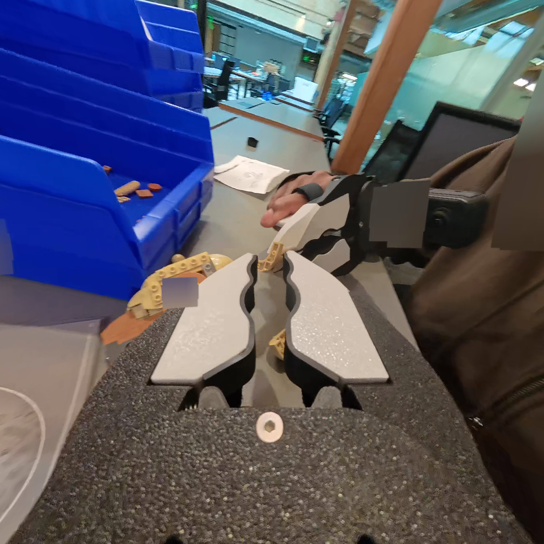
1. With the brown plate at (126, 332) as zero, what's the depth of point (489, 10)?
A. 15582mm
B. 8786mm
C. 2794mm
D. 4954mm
C.
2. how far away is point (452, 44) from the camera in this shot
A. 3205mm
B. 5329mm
A.
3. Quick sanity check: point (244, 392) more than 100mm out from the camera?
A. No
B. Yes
B.
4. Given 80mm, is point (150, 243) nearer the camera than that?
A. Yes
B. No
B.
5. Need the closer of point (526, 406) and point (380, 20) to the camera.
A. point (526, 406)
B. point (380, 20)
A.
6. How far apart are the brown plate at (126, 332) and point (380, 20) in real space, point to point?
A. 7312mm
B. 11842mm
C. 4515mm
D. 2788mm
A.
